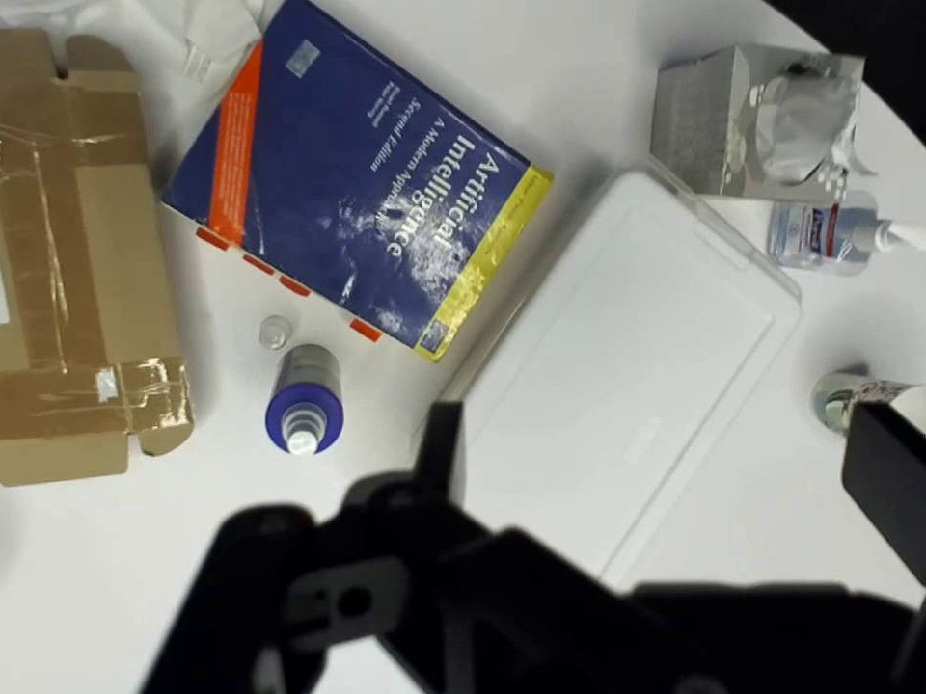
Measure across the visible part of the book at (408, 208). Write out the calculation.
Actual size ≈ 20.9 cm
Opposite edges: (256, 112), (497, 265)
Size in pixels = √((497 - 256)² + (265 - 112)²) = 285 px
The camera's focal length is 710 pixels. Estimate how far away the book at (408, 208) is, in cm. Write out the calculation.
Depth = focal length · actual size / size in pixels = 710 · 20.9 / 285 = 52.1 cm
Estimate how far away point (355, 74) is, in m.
0.511
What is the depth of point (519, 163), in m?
0.553
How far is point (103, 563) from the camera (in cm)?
58.3
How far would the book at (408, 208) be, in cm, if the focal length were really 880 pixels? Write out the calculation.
Depth = focal length · actual size / size in pixels = 880 · 20.9 / 285 = 64.5 cm
